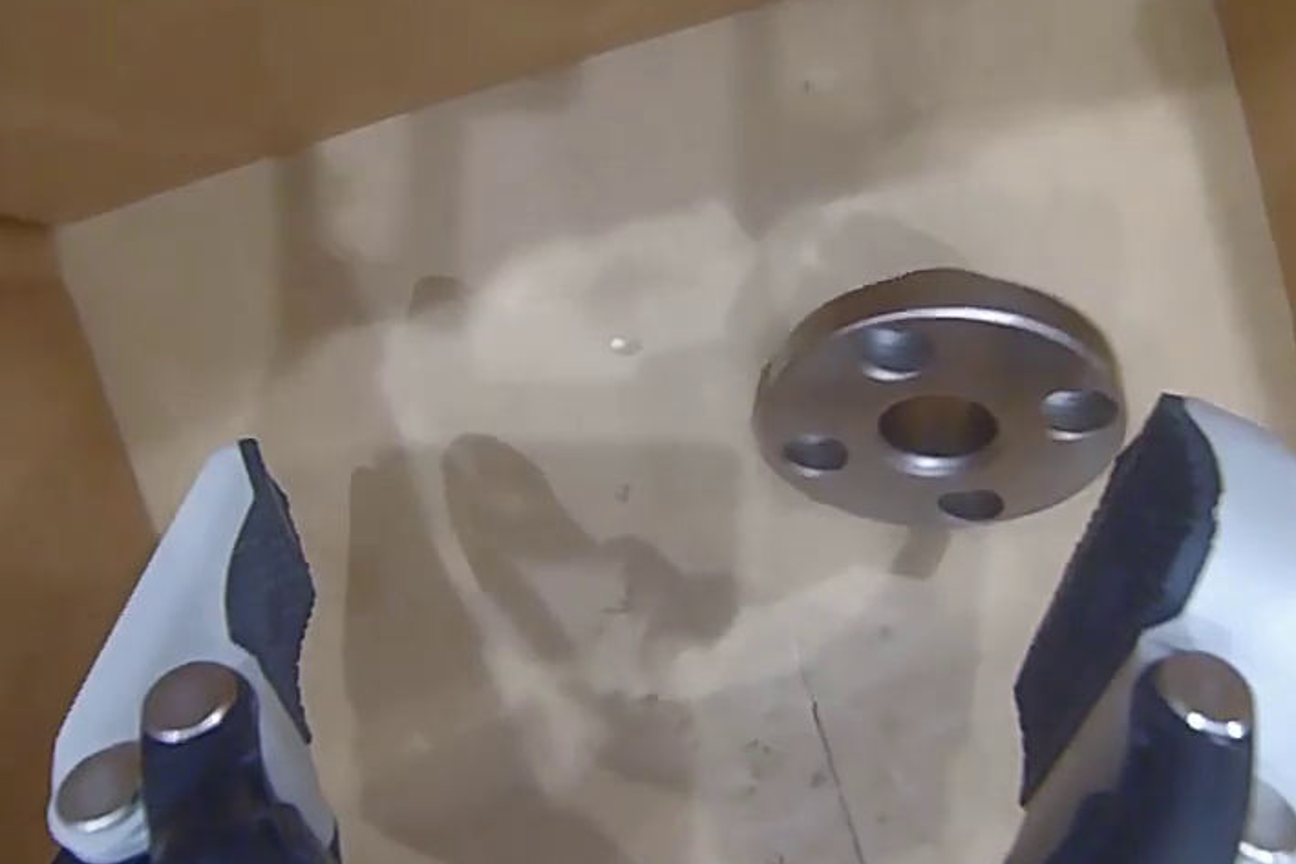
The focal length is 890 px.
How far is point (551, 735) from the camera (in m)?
0.17
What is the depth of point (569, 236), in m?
0.16
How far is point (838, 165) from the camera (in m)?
0.16
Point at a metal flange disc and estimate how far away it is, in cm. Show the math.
Location: (936, 419)
Edge pixels: (757, 396), (1121, 396)
Span in pixels = 1121 - 757 = 364 px
Real span ≈ 5.6 cm
Depth = focal length * real span / span in pixels = 890 * 5.6 / 364 = 13.7 cm
